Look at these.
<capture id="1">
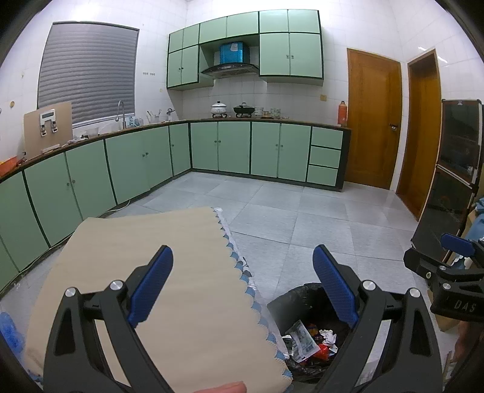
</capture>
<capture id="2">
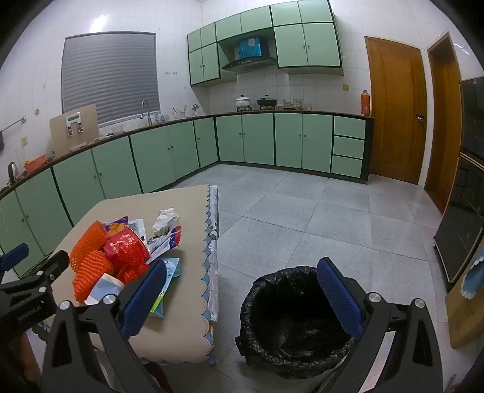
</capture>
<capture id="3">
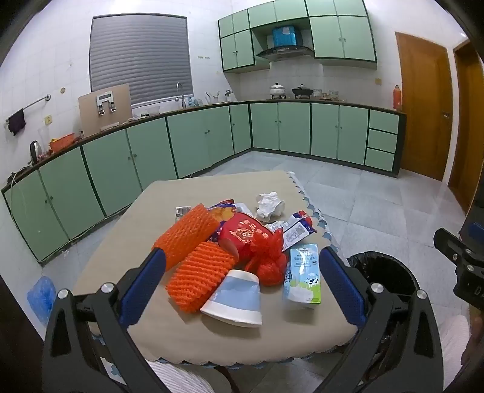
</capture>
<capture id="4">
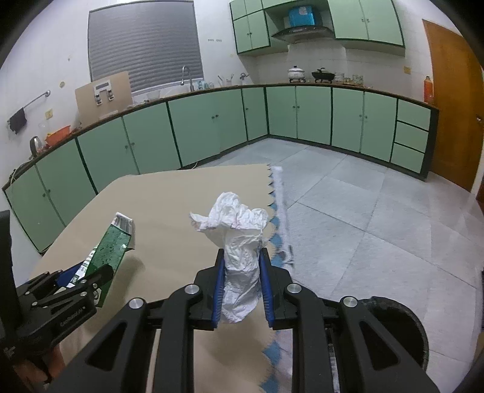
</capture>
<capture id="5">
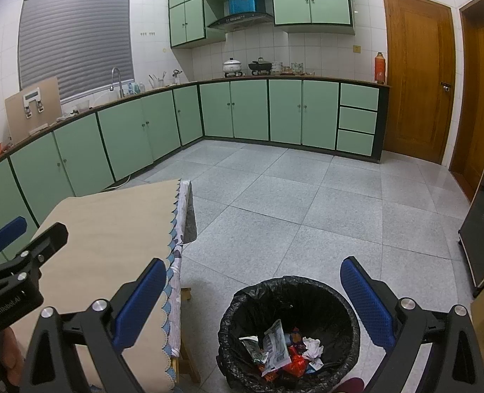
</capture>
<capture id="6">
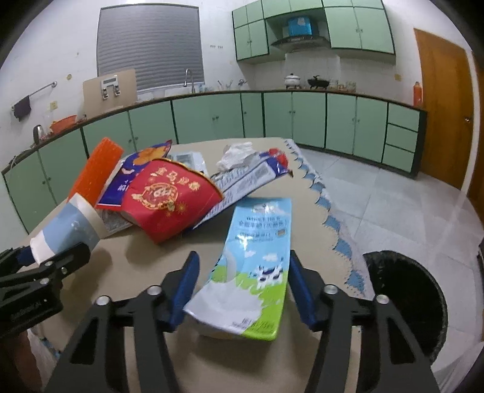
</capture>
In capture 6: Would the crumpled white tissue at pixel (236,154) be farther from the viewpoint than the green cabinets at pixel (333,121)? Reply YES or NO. NO.
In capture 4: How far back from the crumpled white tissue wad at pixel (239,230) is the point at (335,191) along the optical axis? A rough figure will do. 1.1 meters.
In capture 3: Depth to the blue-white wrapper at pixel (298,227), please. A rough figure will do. 0.3 meters.
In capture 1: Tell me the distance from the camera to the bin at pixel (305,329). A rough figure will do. 0.5 meters.
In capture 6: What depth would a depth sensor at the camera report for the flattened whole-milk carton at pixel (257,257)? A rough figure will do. 0.1 meters.
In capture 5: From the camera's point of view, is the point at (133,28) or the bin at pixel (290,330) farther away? The point at (133,28).
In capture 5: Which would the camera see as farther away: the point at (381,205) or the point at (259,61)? The point at (259,61).
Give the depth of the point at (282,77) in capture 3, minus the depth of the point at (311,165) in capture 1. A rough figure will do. 0.4 meters.
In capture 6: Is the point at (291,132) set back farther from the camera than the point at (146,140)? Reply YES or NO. YES.
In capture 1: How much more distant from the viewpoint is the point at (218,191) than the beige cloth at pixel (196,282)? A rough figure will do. 1.7 meters.
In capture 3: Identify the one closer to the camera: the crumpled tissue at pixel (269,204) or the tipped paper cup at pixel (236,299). The tipped paper cup.
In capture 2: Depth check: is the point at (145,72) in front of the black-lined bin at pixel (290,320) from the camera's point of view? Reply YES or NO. NO.
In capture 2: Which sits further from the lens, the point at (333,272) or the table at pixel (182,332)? The table at pixel (182,332).
